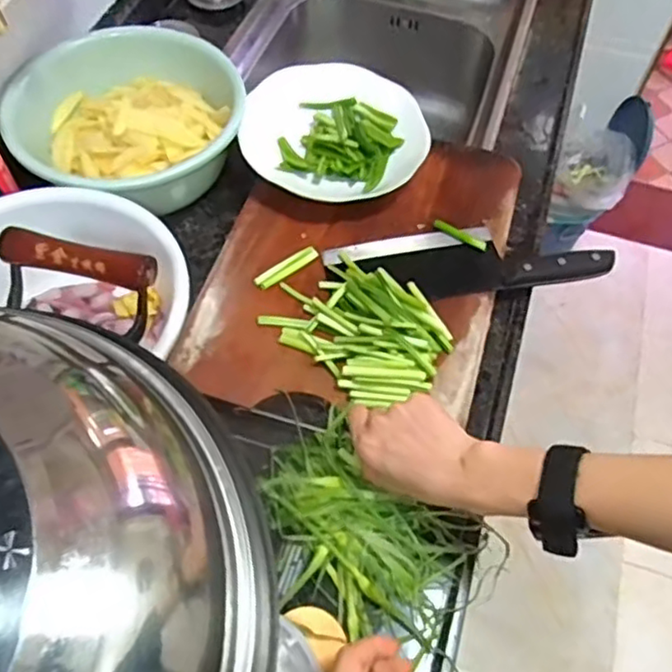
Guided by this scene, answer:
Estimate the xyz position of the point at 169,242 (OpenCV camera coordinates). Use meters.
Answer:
(-0.150, -0.084, 0.575)

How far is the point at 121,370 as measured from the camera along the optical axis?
40.7 cm

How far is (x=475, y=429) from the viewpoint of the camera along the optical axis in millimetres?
592

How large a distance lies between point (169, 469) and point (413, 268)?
34.7 cm

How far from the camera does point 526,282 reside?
64.4 cm

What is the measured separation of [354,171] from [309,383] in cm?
25.5

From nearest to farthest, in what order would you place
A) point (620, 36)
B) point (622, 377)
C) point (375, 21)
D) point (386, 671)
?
point (386, 671), point (375, 21), point (620, 36), point (622, 377)

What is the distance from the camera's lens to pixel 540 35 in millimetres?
918

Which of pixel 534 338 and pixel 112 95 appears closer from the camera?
pixel 112 95

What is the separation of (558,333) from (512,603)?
2.196ft

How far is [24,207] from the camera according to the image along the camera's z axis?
59.3 centimetres

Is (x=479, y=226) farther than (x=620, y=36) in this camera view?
No

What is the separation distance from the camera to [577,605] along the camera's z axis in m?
1.257

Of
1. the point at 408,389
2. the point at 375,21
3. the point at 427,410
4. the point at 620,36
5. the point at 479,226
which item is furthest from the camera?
the point at 620,36

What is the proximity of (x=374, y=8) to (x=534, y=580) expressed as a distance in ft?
3.392

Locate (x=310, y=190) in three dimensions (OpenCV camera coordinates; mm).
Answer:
(-28, -160, 704)

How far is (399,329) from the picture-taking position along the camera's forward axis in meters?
0.585

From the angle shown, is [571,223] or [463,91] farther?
[571,223]

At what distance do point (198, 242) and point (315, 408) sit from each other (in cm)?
23.7

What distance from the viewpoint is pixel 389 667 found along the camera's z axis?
0.387 meters

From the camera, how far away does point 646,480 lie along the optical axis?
388 millimetres

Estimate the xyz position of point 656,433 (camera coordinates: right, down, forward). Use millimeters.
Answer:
(729, 222, 1455)

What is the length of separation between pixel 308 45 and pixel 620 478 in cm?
84.4
